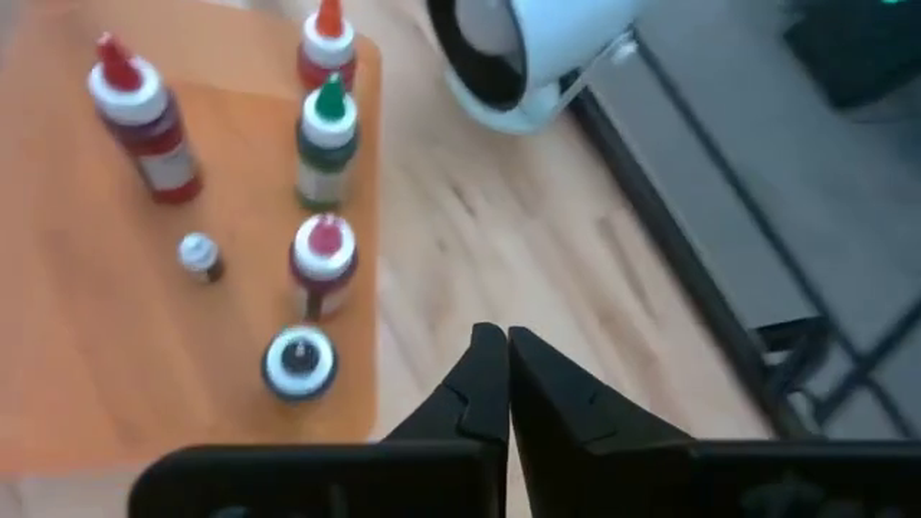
From this photo, how wide is the small bottle at <133, 95>? Report lengths in cm. Answer in JSON.
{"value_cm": 3.5}

What's the actual width across the tiny dark food coloring bottle at <298, 359>? Report lengths in cm. Answer in JSON.
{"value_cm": 3.1}

What's the distance from my viewpoint to the small bottle at <133, 95>? Report lengths in cm. Answer in JSON.
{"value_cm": 21.3}

